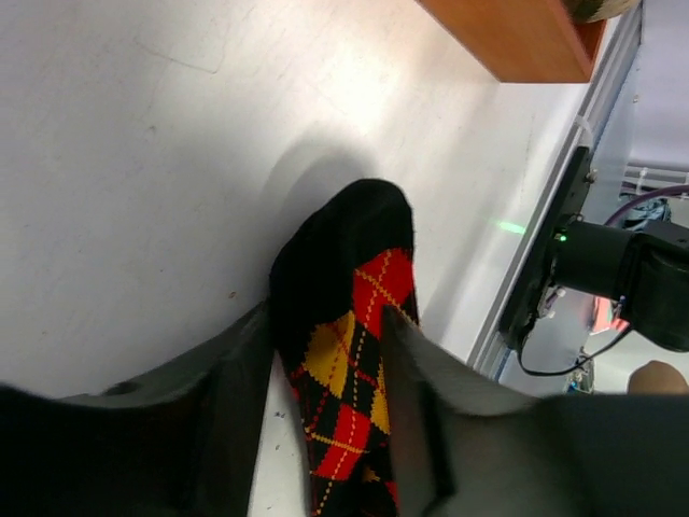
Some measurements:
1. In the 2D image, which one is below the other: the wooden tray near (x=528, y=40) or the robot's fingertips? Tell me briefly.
The robot's fingertips appear below the wooden tray near (x=528, y=40) in the 2D image.
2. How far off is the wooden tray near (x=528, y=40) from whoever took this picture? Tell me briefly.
It's roughly 18.7 centimetres from the lens.
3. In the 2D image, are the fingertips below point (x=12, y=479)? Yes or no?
No.
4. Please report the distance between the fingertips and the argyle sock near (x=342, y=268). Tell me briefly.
2.4 centimetres in a straight line.
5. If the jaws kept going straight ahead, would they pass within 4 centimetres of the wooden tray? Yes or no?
no
